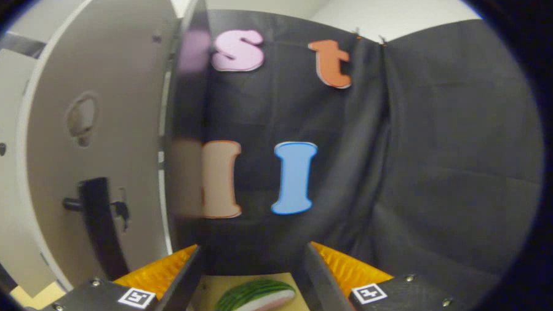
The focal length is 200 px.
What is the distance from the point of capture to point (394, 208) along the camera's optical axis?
2.373 feet

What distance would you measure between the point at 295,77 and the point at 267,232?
0.684m

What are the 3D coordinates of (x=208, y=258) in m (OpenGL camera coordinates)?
(-0.266, -0.479, -0.668)

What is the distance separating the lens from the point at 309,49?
0.707m

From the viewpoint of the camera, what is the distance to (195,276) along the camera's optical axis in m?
0.104

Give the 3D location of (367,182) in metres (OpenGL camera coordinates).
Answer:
(0.408, -0.130, -0.802)

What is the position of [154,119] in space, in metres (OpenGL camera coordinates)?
(-0.190, 0.068, -0.262)

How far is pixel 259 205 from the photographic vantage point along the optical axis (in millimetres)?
700

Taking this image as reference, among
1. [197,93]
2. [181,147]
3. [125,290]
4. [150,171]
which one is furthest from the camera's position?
[197,93]

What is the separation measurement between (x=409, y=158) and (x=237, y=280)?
933 millimetres

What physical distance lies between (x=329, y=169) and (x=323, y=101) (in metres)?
0.303

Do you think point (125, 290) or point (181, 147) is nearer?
point (125, 290)

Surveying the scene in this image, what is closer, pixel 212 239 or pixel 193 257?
pixel 193 257

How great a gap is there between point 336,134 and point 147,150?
67.1 centimetres

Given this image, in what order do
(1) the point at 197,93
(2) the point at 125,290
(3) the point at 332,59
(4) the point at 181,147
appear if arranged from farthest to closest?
(3) the point at 332,59, (1) the point at 197,93, (4) the point at 181,147, (2) the point at 125,290

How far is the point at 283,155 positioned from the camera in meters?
0.707

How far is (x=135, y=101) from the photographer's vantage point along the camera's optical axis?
204mm

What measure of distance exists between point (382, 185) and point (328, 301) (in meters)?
0.862

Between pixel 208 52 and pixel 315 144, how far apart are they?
546 mm

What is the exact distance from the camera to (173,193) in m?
0.301

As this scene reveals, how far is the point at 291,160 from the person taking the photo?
2.352 feet

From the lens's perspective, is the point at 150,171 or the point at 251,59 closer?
the point at 150,171

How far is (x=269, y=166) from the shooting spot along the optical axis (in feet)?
2.283
